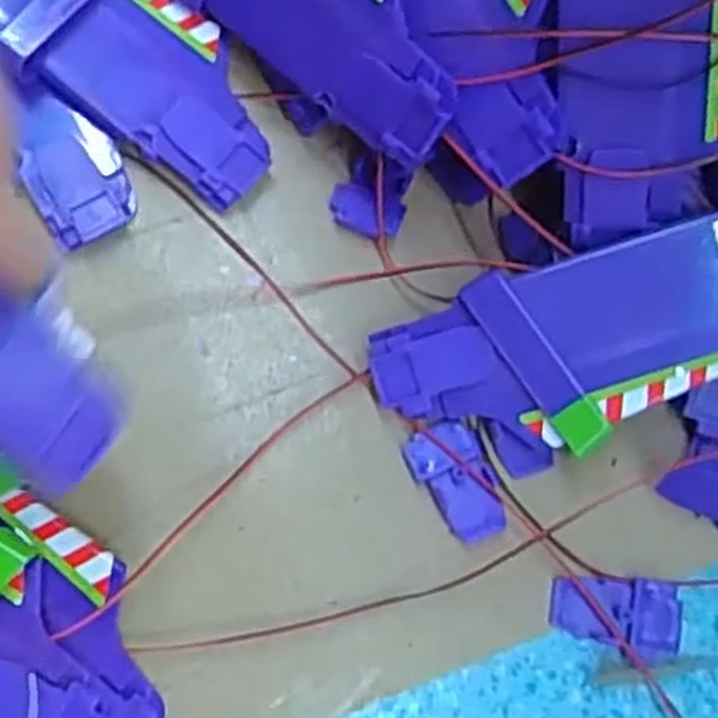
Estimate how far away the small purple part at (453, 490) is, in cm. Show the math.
Opposite edges: (431, 426), (482, 540)
Real size ≈ 2.8 cm
Apparent size = √((482 - 431)² + (540 - 426)²) = 125 px
Focal length ≈ 940 px
Distance from the camera = focal length × real size / apparent size = 940 × 2.8 / 125 = 21.1 cm
